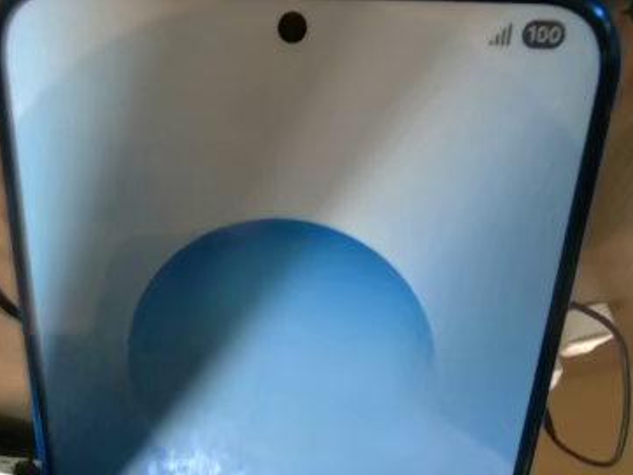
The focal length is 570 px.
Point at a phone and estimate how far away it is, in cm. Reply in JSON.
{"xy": [302, 165], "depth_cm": 6.7}
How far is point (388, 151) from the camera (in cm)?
6.6
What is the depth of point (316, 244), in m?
0.071
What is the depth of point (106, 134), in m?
0.067
